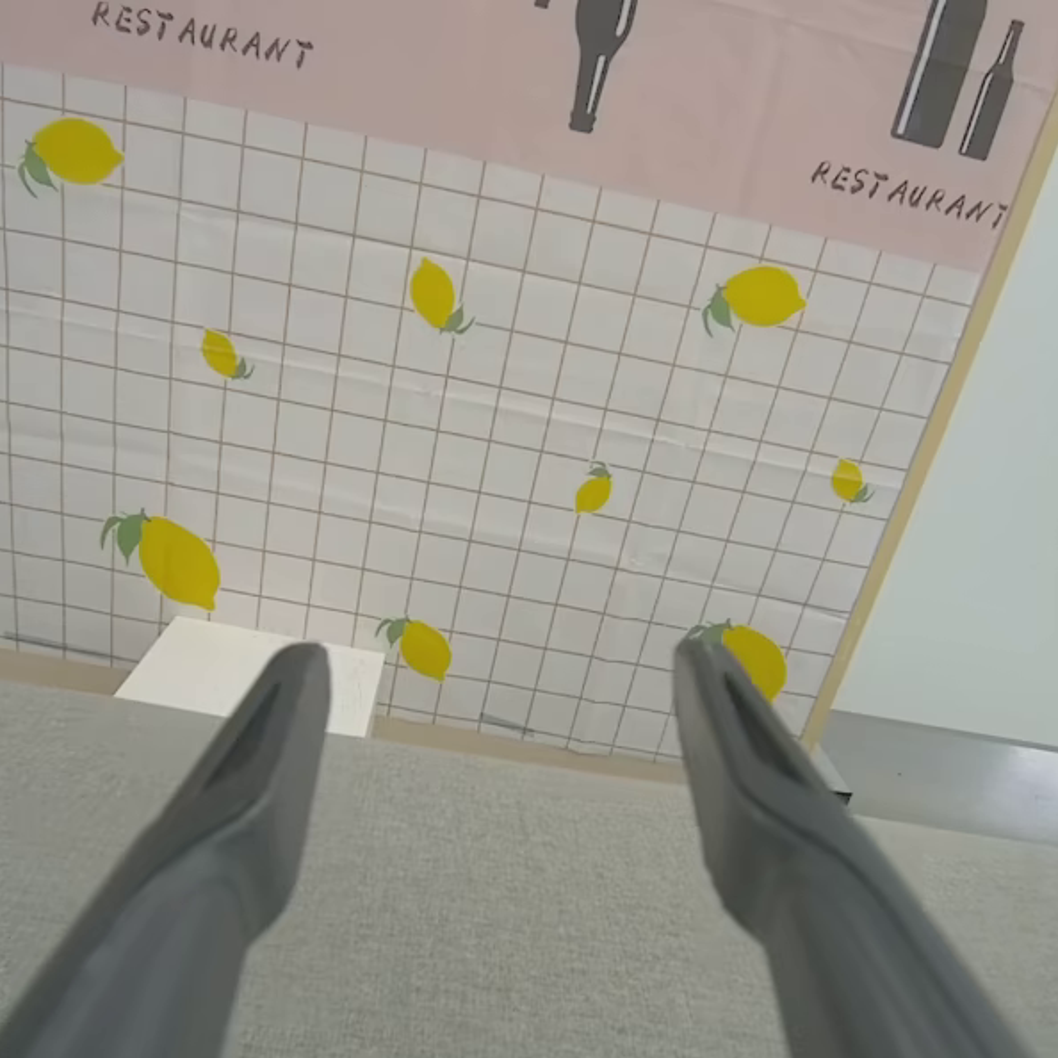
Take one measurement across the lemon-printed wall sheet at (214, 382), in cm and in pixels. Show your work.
Physical size ≈ 47.0 cm
Edges: (170, 619), (264, 114)
Apparent size = √((264 − 170)² + (619 − 114)²) = 514 px
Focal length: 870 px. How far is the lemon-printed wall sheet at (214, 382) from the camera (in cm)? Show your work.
Distance from the camera = focal length × physical size / apparent size = 870 × 47.0 / 514 = 79.6 cm
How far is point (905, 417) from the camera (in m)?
0.79
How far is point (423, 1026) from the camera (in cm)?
24.5
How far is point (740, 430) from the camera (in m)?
0.79
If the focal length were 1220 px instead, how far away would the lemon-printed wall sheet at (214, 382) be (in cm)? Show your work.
Distance from the camera = focal length × physical size / apparent size = 1220 × 47.0 / 514 = 111.6 cm
